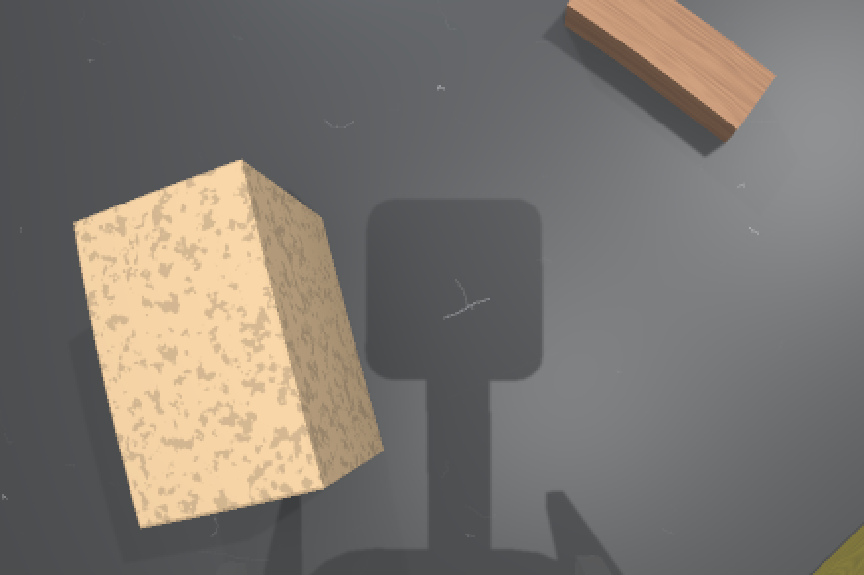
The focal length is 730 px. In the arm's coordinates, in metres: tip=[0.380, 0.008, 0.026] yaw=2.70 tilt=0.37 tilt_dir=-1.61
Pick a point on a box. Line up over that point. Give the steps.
Box: at (224, 346)
Going straight down, the gripper lands at: (447, 501)
Offset right in the image ~ -0.045 m
Offset up in the image ~ 0.051 m
Image right, in the arm's axes = (cos(yaw), sin(yaw)) = (cos(2.70), sin(2.70)) = (-0.904, 0.427)
Image up, in the arm's axes = (-sin(yaw), cos(yaw)) = (-0.427, -0.904)
Move = offset right * image right + offset up * image up = -0.045 * (-0.904, 0.427) + 0.051 * (-0.427, -0.904) = (0.019, -0.065) m
Target = tip + move = (0.380, 0.008) + (0.019, -0.065) = (0.399, -0.057) m
Distance to move = sqrt(0.019**2 + (-0.065)**2) = 0.068 m
Lined up to begin with (within 0.02 m)? 0.068 >= 0.02, so no
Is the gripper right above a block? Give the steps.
Block: at (669, 48)
Going straight down, the gripper lands at: (447, 501)
Offset right in the image ~ 0.080 m
Offset up in the image ~ 0.147 m
Image right, in the arm's axes = (cos(yaw), sin(yaw)) = (cos(2.70), sin(2.70)) = (-0.904, 0.427)
Image up, in the arm's axes = (-sin(yaw), cos(yaw)) = (-0.427, -0.904)
Move = offset right * image right + offset up * image up = 0.080 * (-0.904, 0.427) + 0.147 * (-0.427, -0.904) = (-0.135, -0.099) m
Target = tip + move = (0.380, 0.008) + (-0.135, -0.099) = (0.245, -0.091) m
Distance to move = sqrt((-0.135)**2 + (-0.099)**2) = 0.167 m
Lined up (within 0.02 m)? 0.167 >= 0.02, so no
